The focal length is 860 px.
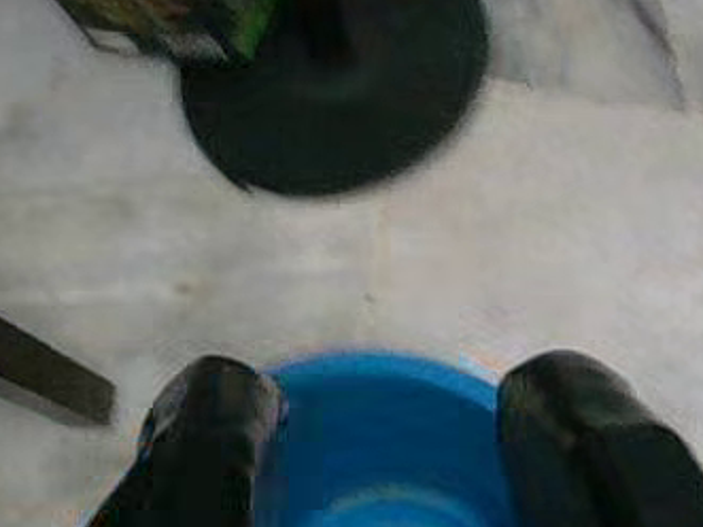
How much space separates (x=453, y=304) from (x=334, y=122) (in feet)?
0.62

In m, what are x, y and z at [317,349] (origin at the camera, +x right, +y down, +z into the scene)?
(-0.029, 0.071, 0.699)

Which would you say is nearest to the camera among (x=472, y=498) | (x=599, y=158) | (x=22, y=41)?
(x=472, y=498)

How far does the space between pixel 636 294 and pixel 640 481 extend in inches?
24.95

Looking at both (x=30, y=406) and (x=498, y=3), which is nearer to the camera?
(x=30, y=406)

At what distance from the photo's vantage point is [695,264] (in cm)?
67.3

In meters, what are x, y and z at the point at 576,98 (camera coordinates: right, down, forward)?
(0.185, -0.134, 0.737)

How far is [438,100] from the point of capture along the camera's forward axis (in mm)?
741

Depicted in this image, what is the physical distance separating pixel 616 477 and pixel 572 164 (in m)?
0.67

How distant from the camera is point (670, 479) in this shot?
69mm

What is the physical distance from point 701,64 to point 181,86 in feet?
1.46

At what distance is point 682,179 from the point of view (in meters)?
0.70

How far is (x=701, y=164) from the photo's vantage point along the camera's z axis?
2.297 ft

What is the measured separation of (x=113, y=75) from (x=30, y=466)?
0.36 meters

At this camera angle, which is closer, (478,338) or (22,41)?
(478,338)

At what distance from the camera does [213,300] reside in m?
0.73

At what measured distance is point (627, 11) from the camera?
2.489 feet

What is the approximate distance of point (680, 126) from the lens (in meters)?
0.71

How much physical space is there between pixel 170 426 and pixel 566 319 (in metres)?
0.62

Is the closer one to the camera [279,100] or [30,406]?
[30,406]

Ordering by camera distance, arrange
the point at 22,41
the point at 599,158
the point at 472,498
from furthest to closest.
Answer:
the point at 22,41 → the point at 599,158 → the point at 472,498

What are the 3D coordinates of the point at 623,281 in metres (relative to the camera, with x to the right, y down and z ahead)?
(0.209, 0.016, 0.677)

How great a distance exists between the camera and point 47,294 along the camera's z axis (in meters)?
0.76
